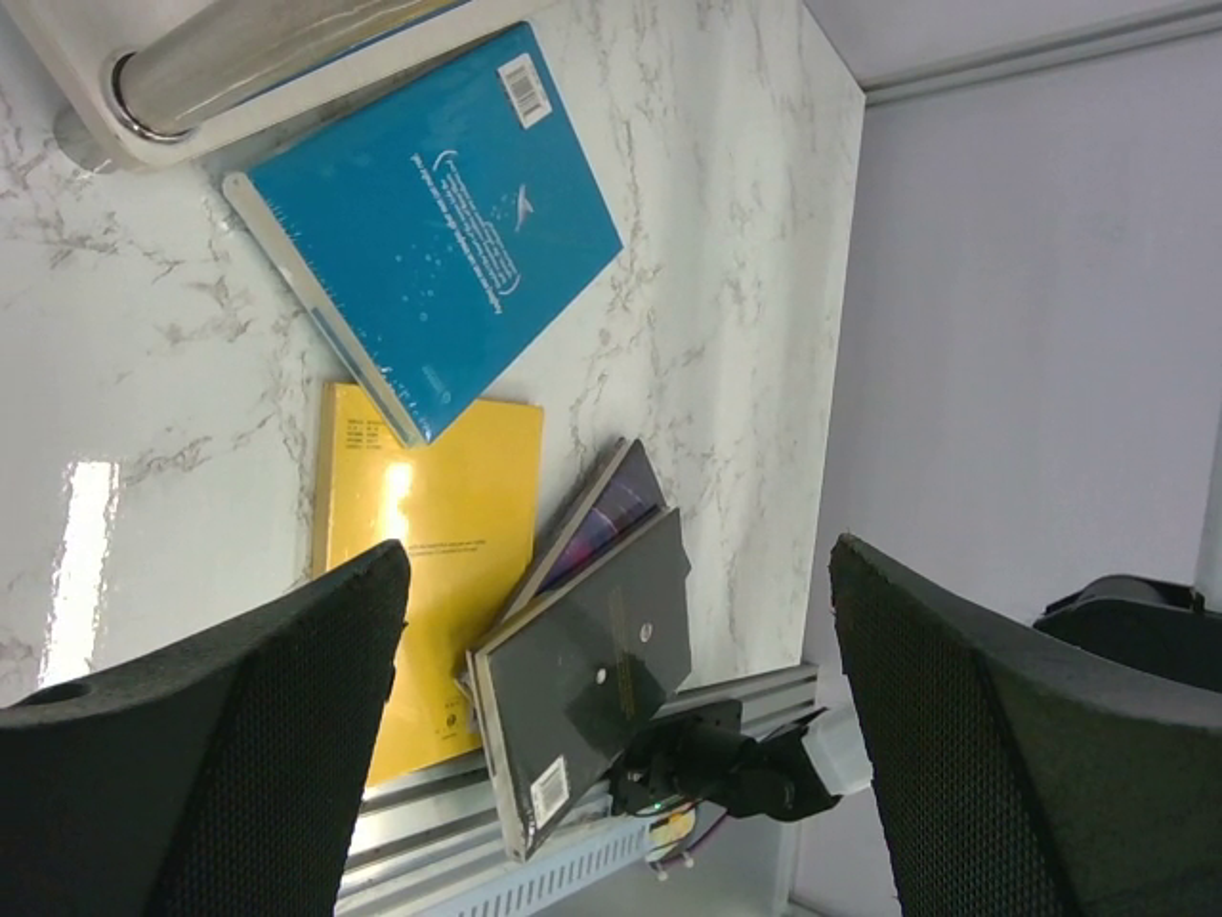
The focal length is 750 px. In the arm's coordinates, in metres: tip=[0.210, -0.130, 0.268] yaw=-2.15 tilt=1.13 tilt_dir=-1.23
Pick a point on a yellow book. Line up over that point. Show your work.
Yellow book: pixel (455, 497)
Where the gripper would land: (119, 478)
Offset right in the image ≈ 0.165 m
Offset up in the image ≈ -0.024 m
Image right, in the arm's axes = (cos(yaw), sin(yaw)) = (cos(-2.15), sin(-2.15)) = (-0.547, -0.837)
Image up, in the arm's axes = (-sin(yaw), cos(yaw)) = (0.837, -0.547)
Move = offset right · image right + offset up · image up = 0.165 · (-0.547, -0.837) + (-0.024) · (0.837, -0.547) = (-0.110, -0.125) m
Target = tip + move = (0.210, -0.130) + (-0.110, -0.125) = (0.100, -0.255) m
Length of the move = √((-0.110)² + (-0.125)²) = 0.167 m
Lined up before the move (within 0.02 m)? 0.167 ≥ 0.02, so no
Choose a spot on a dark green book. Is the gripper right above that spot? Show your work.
Dark green book: pixel (579, 669)
Where the gripper would land: (119, 478)
Offset right in the image ≈ 0.233 m
Offset up in the image ≈ -0.138 m
Image right, in the arm's axes = (cos(yaw), sin(yaw)) = (cos(-2.15), sin(-2.15)) = (-0.547, -0.837)
Image up, in the arm's axes = (-sin(yaw), cos(yaw)) = (0.837, -0.547)
Move = offset right · image right + offset up · image up = 0.233 · (-0.547, -0.837) + (-0.138) · (0.837, -0.547) = (-0.243, -0.120) m
Target = tip + move = (0.210, -0.130) + (-0.243, -0.120) = (-0.033, -0.250) m
Length of the move = √((-0.243)² + (-0.120)²) = 0.271 m
Lined up (within 0.02 m)? 0.271 ≥ 0.02, so no
